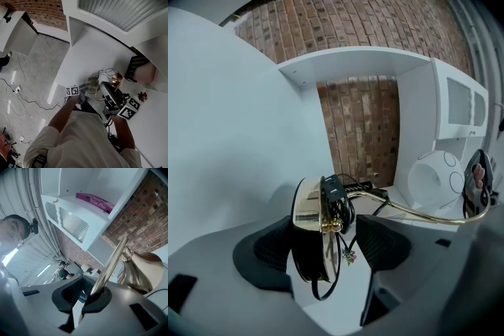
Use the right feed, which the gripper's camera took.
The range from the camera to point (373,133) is 0.60 m.
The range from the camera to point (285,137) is 0.25 m.
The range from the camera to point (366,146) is 0.64 m.
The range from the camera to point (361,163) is 0.70 m.
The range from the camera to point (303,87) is 0.37 m.
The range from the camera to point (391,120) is 0.55 m.
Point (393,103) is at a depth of 0.50 m.
